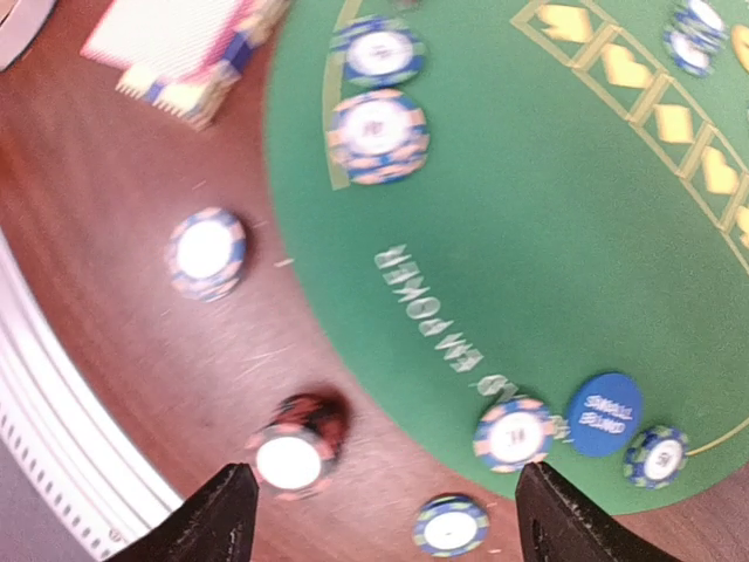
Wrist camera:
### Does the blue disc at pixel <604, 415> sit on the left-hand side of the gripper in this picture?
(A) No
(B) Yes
A

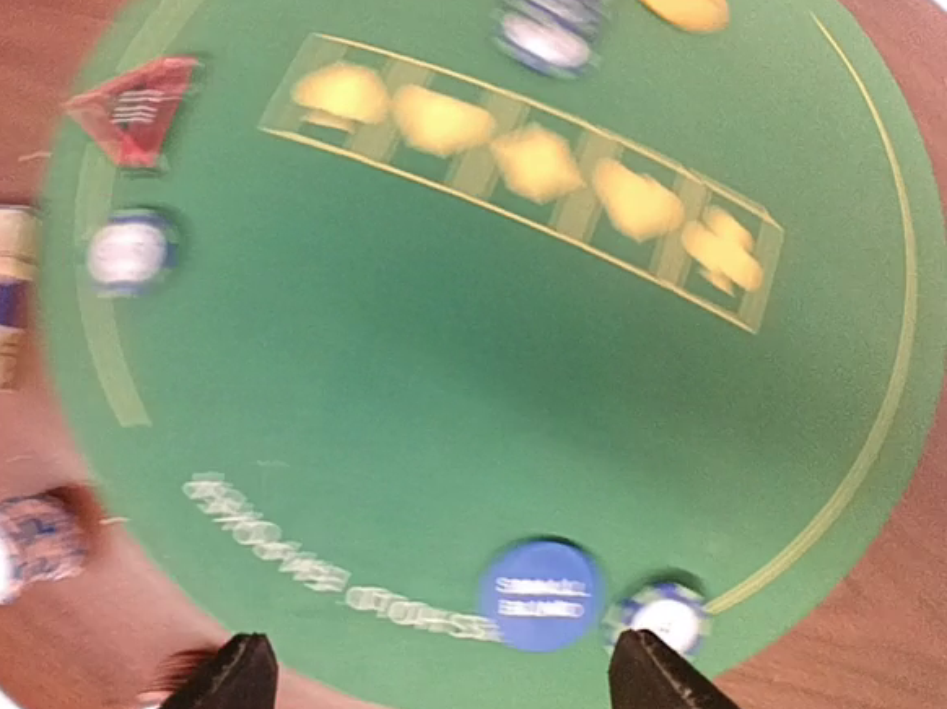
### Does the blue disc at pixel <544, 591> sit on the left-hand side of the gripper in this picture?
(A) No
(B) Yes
A

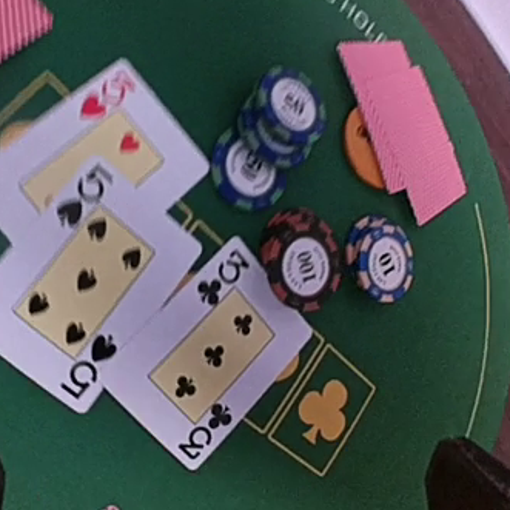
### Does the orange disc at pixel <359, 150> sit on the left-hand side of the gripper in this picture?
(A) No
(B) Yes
A

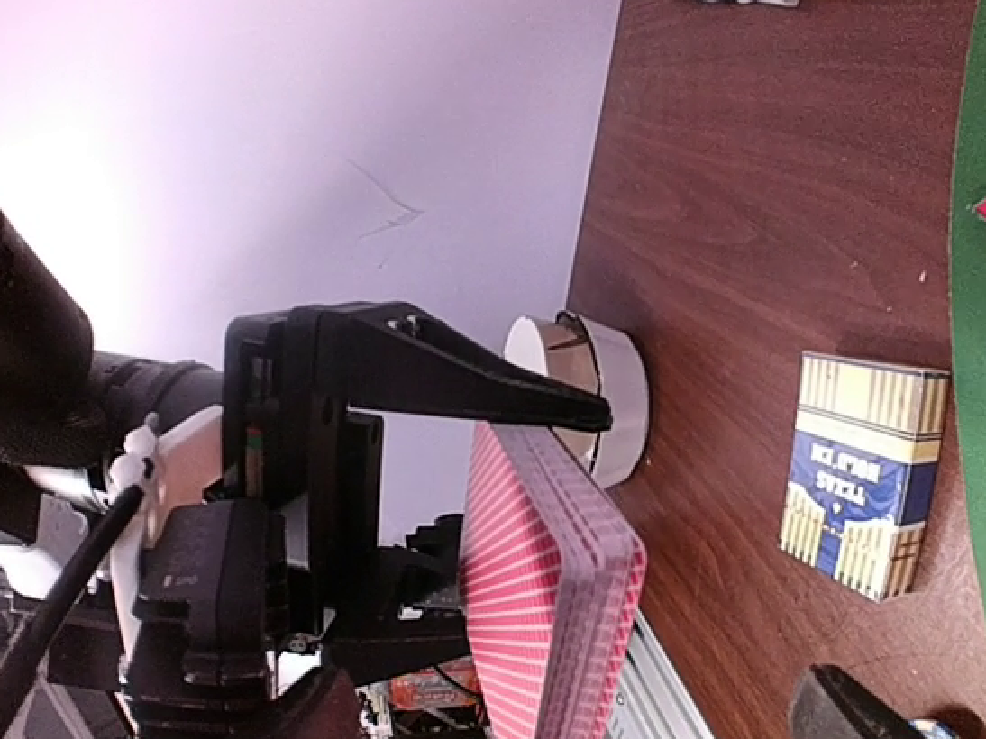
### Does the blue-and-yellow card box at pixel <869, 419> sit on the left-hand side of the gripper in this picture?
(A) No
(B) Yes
A

